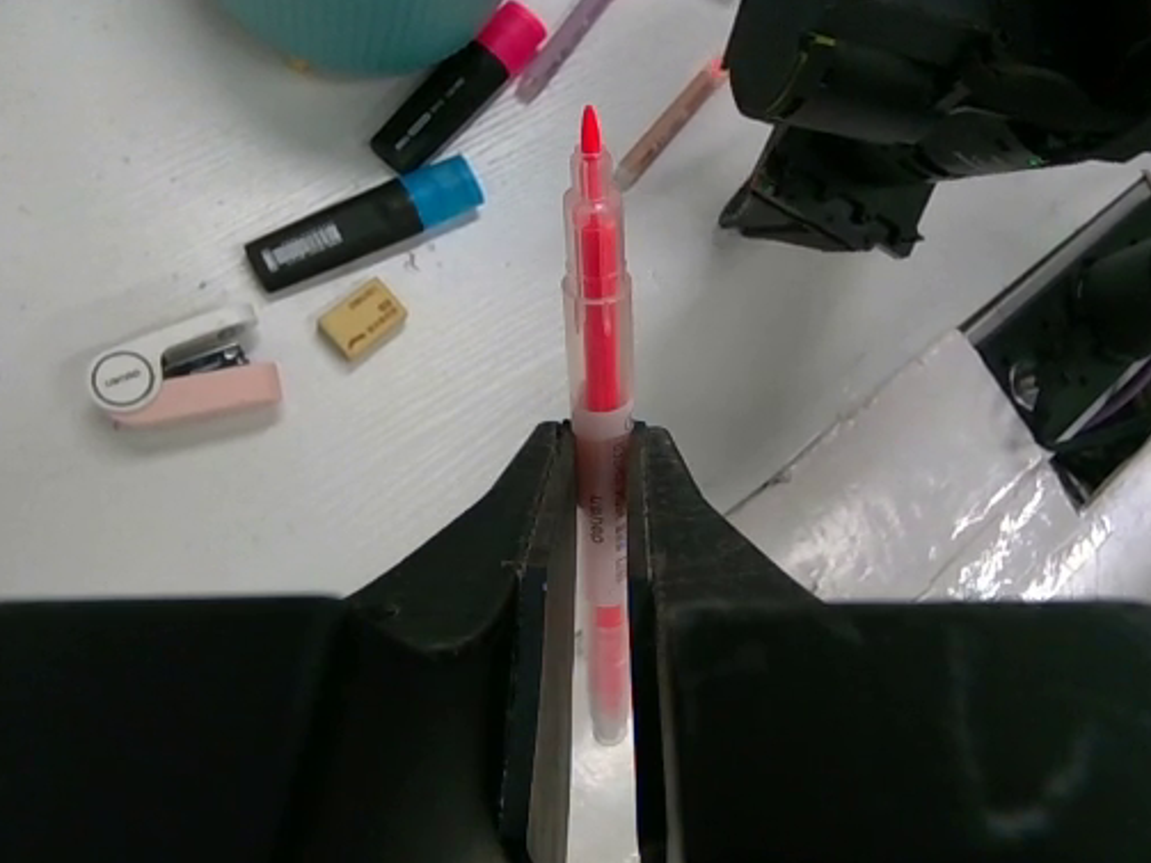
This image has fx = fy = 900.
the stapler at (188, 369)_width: 37 mm
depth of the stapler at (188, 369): 349 mm
